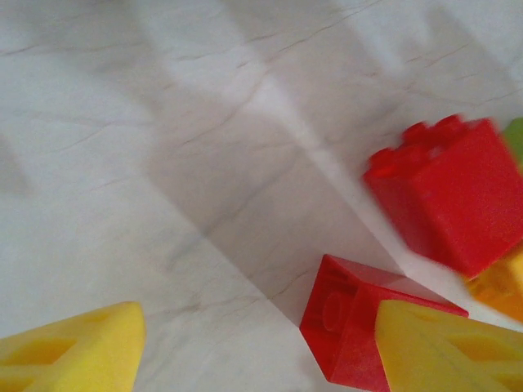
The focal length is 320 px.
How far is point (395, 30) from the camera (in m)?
0.12
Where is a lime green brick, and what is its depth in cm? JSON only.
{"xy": [512, 134], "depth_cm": 12.3}
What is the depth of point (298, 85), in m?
0.12
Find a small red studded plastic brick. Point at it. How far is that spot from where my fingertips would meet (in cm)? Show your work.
Where the fingertips would meet: at (259, 318), depth ~ 9.3 cm
Small red studded plastic brick: at (447, 188), depth ~ 9.3 cm
Ahead = object depth - fingertip depth = 9.3 - 9.3 = 0.0 cm
Right of the fingertips ~ 5.5 cm
Down from the fingertips ~ -3.8 cm
Distance = sqrt(ahead**2 + right**2 + down**2) = sqrt(0.0**2 + 5.5**2 + (-3.8)**2) = 6.7 cm
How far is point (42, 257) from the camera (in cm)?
10.8
